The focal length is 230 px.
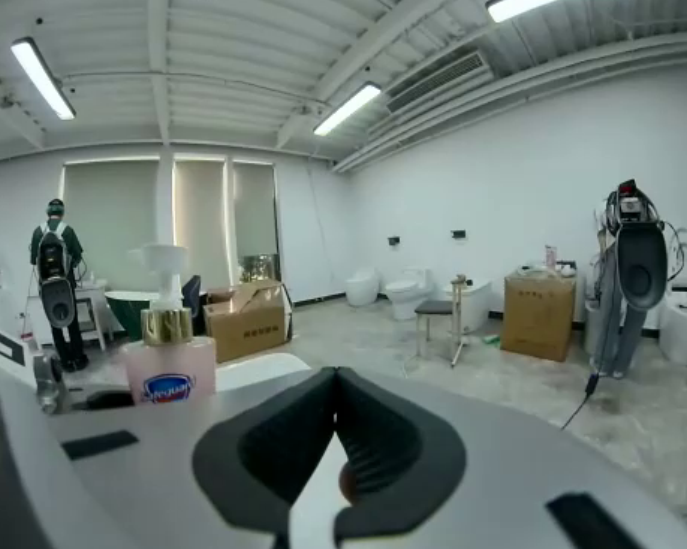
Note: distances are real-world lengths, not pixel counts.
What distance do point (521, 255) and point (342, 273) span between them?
129.71 inches

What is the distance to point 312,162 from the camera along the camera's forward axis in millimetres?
4213

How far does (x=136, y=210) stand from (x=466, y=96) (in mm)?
4744

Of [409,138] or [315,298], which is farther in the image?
[315,298]

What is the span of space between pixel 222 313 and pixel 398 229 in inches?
118.83

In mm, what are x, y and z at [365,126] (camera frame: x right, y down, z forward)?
(386, -2448, 3289)

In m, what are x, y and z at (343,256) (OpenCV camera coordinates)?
(0.002, -0.380, 4.777)

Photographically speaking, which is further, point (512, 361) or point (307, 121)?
point (307, 121)

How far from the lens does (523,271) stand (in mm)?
1893

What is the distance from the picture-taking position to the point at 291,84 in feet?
7.049

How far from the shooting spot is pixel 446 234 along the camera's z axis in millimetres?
3098

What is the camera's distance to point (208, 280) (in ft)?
11.240

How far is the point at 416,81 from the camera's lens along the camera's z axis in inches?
81.02

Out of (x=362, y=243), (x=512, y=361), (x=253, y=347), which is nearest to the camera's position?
(x=512, y=361)

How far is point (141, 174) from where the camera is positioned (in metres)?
2.572

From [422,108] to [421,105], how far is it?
0.146ft

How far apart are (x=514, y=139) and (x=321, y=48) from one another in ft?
7.913

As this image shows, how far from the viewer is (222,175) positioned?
334.2cm

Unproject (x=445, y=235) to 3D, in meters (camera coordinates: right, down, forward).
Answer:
(1.494, -0.557, 3.123)

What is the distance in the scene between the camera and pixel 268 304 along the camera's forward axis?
2.302 meters

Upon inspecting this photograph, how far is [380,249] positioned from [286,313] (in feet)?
7.989

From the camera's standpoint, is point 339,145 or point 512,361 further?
point 339,145

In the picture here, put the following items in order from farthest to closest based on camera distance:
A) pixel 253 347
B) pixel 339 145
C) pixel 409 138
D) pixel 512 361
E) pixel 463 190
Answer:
pixel 339 145 → pixel 409 138 → pixel 463 190 → pixel 253 347 → pixel 512 361
